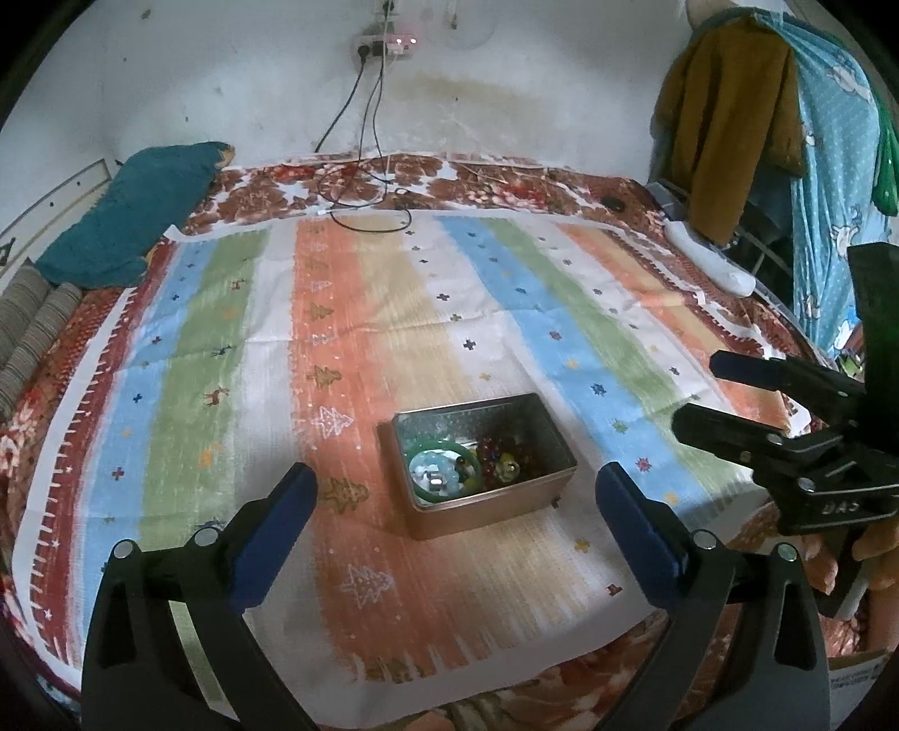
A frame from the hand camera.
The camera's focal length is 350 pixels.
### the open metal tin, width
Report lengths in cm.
It's about 11.0 cm across.

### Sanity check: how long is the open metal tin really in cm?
I'd guess 16.3 cm.

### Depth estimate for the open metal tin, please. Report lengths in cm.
Its depth is about 27.4 cm.

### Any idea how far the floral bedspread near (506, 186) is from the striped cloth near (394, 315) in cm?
I get 72.1 cm.

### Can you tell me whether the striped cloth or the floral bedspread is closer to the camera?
The striped cloth is nearer.

